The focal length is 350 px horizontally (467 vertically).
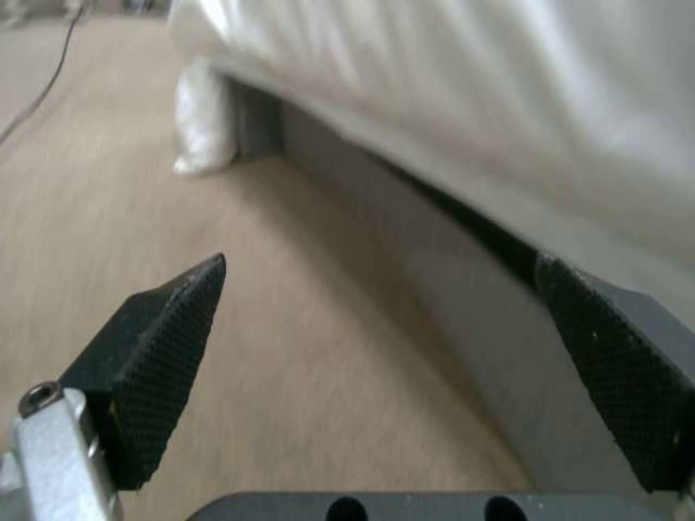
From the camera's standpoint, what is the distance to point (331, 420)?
0.497 metres

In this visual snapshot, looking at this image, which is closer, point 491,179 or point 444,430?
point 491,179

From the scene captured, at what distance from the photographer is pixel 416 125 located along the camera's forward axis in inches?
15.00

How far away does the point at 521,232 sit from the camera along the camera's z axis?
322 mm

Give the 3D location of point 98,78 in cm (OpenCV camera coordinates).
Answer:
(-86.4, -46.3, 120.3)

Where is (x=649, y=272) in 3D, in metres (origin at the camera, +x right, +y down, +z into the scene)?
(0.205, 0.007, 0.243)

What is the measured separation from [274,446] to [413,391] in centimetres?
20.7

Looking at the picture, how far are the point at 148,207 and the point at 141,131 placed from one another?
32.3 cm

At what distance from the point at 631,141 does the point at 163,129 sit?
1.084 m

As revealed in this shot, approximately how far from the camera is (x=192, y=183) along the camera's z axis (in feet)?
2.813

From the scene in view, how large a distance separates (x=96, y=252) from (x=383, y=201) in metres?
0.560

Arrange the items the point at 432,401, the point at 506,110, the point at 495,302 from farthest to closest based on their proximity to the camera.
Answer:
the point at 432,401 → the point at 495,302 → the point at 506,110

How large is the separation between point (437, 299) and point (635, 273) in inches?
13.25

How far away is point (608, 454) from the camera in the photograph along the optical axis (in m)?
0.334

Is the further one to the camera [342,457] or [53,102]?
[53,102]

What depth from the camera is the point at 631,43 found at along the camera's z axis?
22.7cm

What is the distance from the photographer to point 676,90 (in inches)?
8.45

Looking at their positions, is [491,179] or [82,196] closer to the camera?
[491,179]

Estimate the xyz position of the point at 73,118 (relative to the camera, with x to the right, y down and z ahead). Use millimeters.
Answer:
(-798, -303, 1010)

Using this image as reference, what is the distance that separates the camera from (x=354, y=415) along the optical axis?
503 millimetres

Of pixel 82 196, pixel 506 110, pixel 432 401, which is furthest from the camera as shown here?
pixel 82 196

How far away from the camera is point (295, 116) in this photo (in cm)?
90.8

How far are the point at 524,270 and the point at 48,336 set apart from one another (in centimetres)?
68.3
